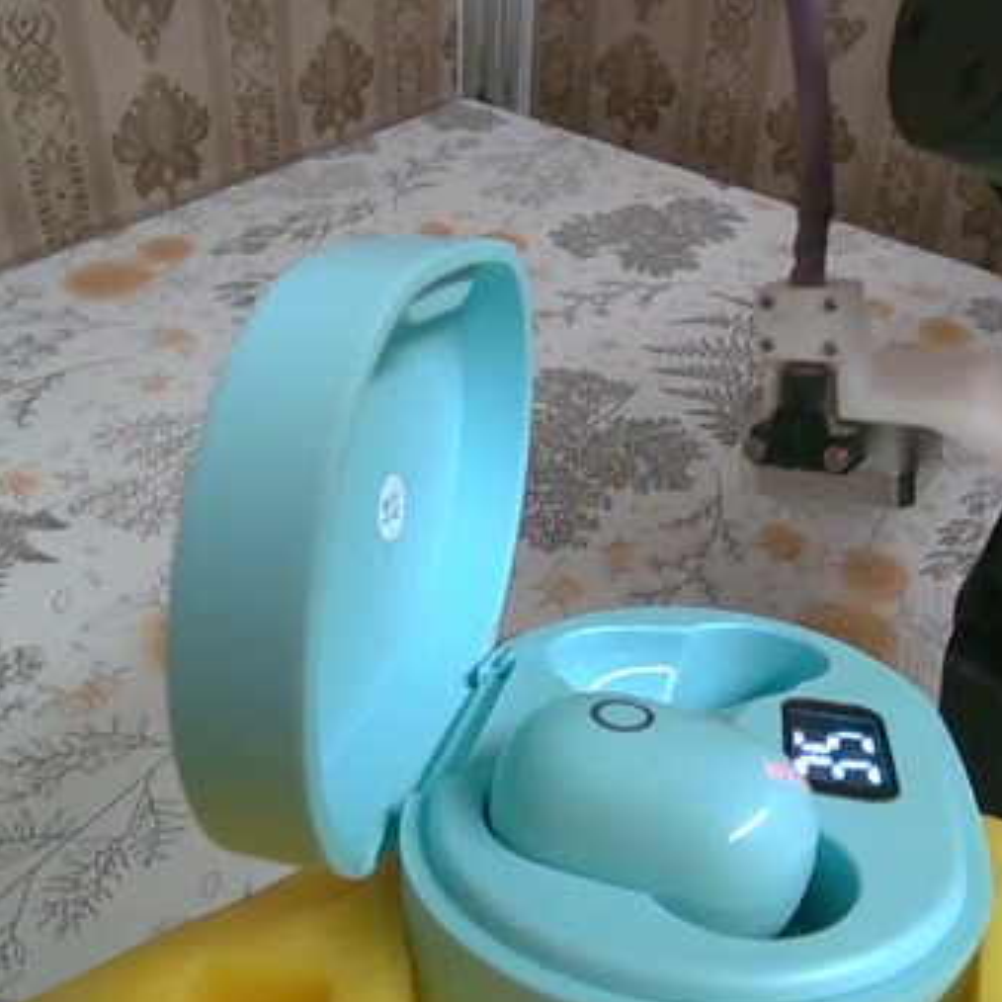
To set a cup down as far from the lid as possible, which side of the image should it go on, left or right?
Answer:
Right.
If the gripper drifted off the lid and ended up over the seated earbud seen at (635, 795), which way did it drift, right or left?
Answer:
Right.
